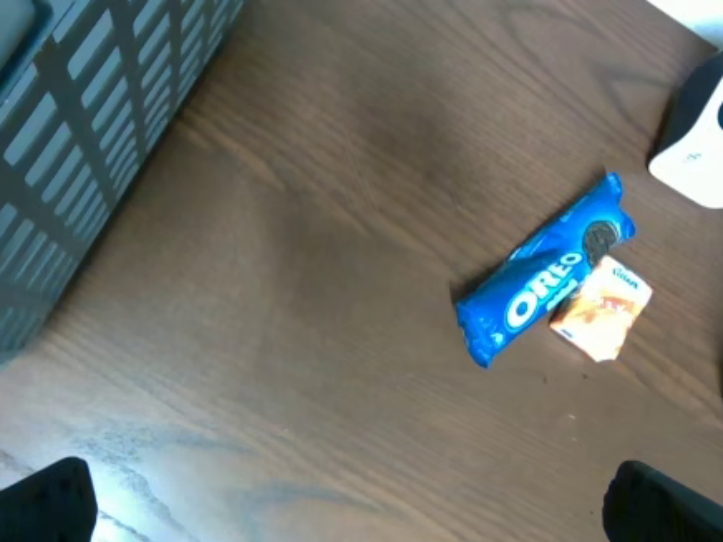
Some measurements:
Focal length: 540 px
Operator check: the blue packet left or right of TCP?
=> right
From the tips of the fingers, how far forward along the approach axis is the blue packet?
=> 30.6 cm
